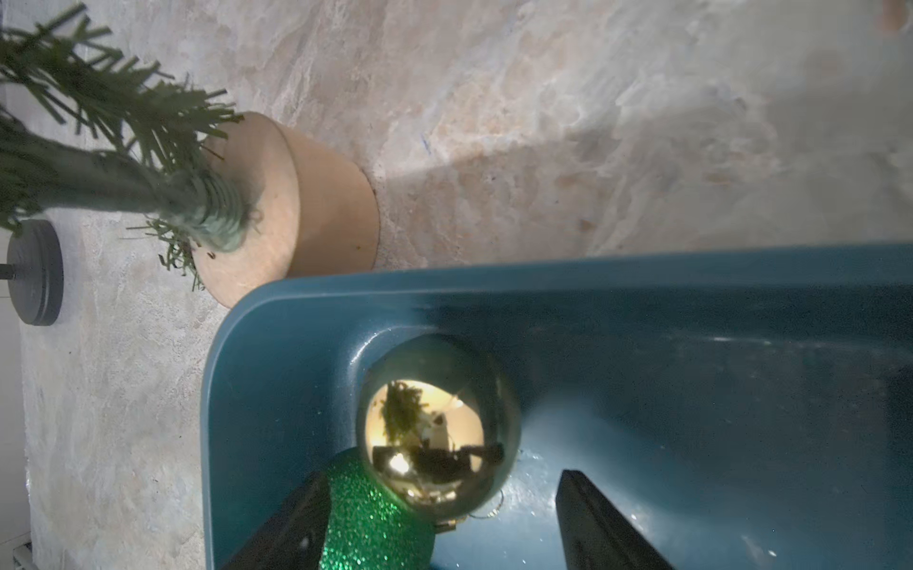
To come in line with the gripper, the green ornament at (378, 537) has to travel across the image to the right.
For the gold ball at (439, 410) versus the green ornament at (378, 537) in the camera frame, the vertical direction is up.
